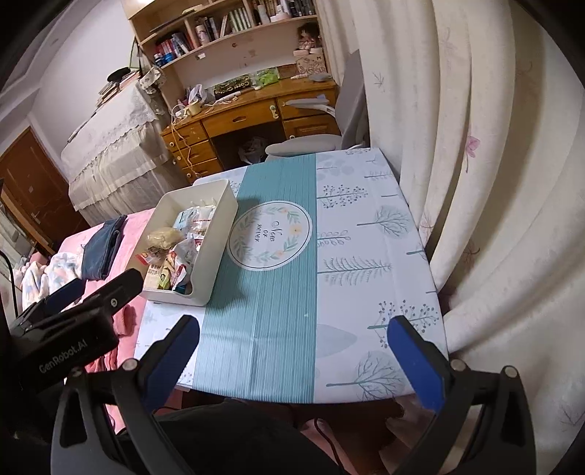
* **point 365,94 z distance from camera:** 53 centimeters
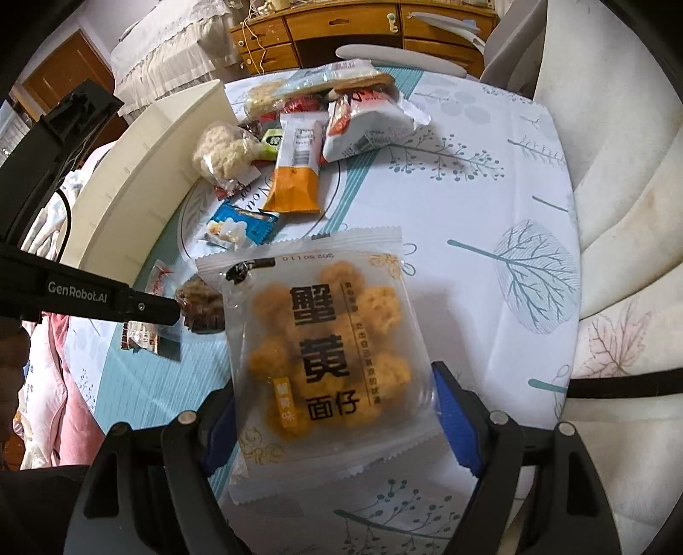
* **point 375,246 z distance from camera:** 12 centimeters
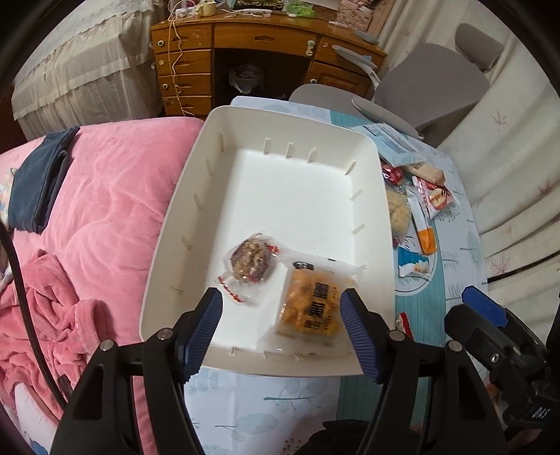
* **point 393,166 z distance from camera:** 33 centimeters
